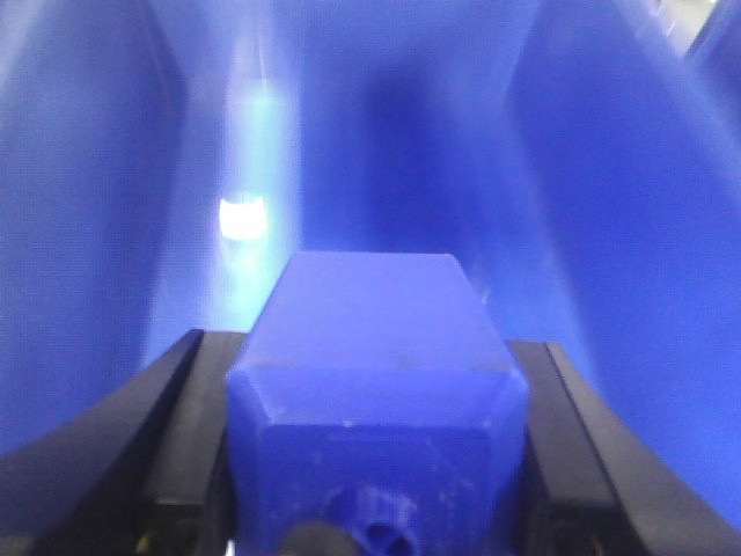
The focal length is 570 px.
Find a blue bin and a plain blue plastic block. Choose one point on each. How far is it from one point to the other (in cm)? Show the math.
Blue bin: at (534, 139), depth ≈ 46.1 cm
Plain blue plastic block: at (376, 388), depth ≈ 7.6 cm
Gap in the image plane ≈ 17.7 cm
Depth gap = 46.1 - 7.6 = 38.5 cm
Distance = √(gap in the image plane² + depth gap²) = √(17.7² + 38.5²) = 42.4 cm
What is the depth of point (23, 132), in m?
0.267
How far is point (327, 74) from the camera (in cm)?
49.1
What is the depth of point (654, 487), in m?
0.071
